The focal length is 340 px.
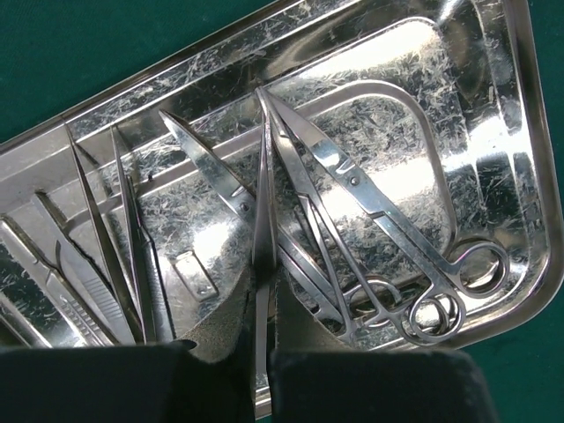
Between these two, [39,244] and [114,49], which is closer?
[114,49]

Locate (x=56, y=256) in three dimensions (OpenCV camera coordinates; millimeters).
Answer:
(-103, 19, 151)

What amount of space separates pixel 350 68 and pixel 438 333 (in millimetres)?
127

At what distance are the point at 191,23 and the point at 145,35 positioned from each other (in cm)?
1.7

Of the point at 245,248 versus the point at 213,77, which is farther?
the point at 245,248

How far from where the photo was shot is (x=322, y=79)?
0.13 metres

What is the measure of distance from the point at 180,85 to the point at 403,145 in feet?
0.29

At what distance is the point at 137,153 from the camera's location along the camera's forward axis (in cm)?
13.6

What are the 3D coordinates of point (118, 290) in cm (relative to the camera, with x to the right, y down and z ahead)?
(-7.8, 3.5, 15.7)

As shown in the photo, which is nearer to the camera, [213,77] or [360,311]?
[213,77]

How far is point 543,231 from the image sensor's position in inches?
5.81

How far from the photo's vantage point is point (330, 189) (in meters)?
0.14

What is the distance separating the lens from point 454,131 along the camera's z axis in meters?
0.14

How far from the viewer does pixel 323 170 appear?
139 mm

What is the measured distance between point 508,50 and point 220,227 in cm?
12.9

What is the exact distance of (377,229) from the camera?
0.15m

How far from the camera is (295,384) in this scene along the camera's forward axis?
3.1 centimetres
